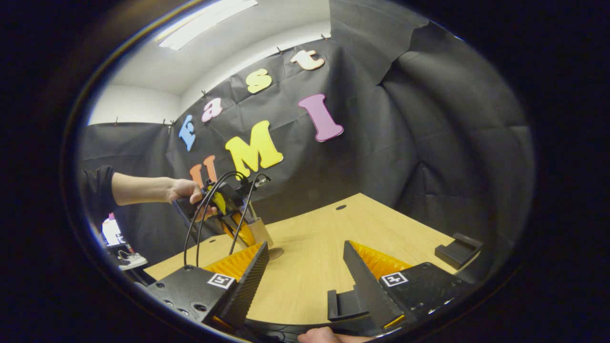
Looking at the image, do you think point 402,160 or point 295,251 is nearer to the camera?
point 295,251

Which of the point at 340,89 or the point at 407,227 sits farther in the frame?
the point at 340,89

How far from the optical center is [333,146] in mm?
764

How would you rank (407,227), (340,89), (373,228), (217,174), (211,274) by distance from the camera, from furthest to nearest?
(217,174), (340,89), (373,228), (407,227), (211,274)

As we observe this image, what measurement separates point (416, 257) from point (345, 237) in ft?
0.758

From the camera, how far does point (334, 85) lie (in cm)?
72.6

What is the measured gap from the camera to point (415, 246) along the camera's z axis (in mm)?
203

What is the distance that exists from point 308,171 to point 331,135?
0.811 ft

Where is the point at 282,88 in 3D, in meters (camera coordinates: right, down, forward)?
(-0.158, -0.655, 0.858)

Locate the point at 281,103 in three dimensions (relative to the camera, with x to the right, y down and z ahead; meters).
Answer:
(-0.154, -0.514, 0.849)

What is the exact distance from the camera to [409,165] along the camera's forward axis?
64.2 centimetres

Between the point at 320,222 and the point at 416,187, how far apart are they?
1.752 feet

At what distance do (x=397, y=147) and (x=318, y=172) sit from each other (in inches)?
17.36

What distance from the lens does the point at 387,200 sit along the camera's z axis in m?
0.710

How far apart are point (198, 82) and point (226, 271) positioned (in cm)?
208.1

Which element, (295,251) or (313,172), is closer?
(295,251)

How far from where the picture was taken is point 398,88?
525mm

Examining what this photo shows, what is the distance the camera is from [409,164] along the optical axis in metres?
0.642

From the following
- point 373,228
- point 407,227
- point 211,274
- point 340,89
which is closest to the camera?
point 211,274

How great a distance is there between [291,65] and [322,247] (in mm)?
1255

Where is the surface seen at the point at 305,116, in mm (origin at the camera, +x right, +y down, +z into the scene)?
(-5, -367, 779)

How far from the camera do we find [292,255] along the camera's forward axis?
1.243 feet

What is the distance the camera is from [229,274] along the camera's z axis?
0.077 metres
